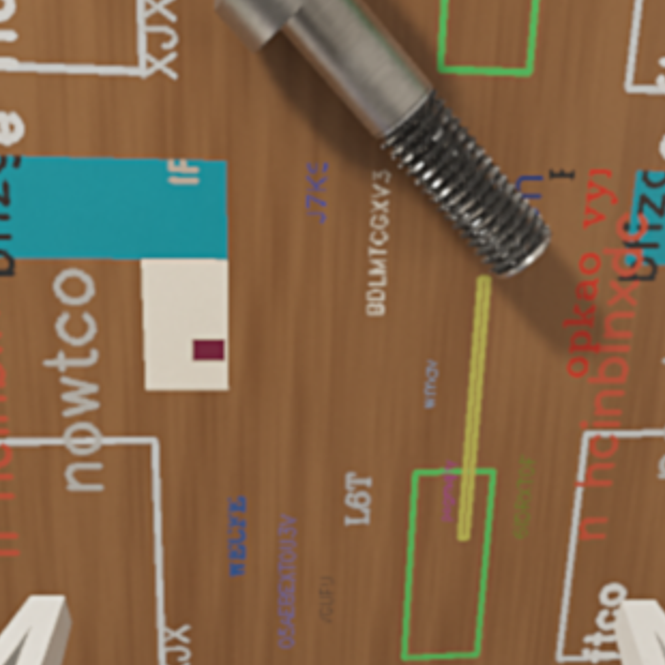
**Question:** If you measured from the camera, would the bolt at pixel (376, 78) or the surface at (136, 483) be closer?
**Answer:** the bolt at pixel (376, 78)

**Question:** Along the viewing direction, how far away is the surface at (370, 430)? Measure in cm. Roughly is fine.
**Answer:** about 28 cm

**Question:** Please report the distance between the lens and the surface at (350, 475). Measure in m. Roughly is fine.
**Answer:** about 0.28 m

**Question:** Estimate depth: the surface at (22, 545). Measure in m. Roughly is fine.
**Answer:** about 0.28 m

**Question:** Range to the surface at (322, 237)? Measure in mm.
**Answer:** about 265 mm

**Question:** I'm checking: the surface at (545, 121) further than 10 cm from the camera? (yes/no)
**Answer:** yes

